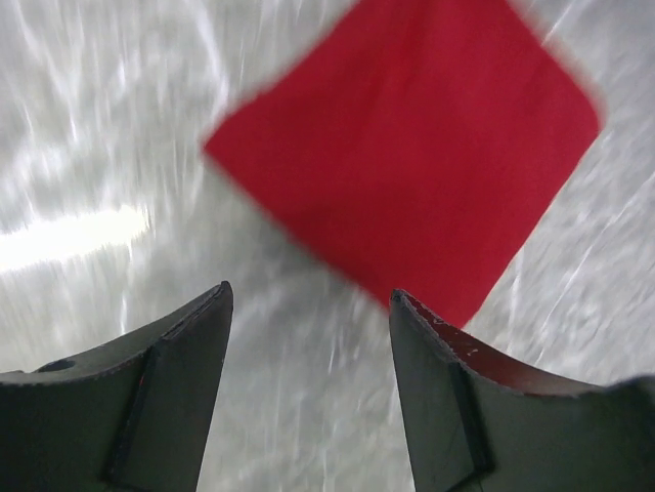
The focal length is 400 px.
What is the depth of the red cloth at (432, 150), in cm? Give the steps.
Actual size ≈ 21.8 cm
Edge pixels: (320, 43), (525, 238)
Apparent size = √((525 - 320)² + (238 - 43)²) = 283 px
Distance = focal length · actual size / apparent size = 400 · 21.8 / 283 = 30.8 cm
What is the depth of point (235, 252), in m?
0.250
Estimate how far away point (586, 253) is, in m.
0.360
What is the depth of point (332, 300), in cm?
27.3
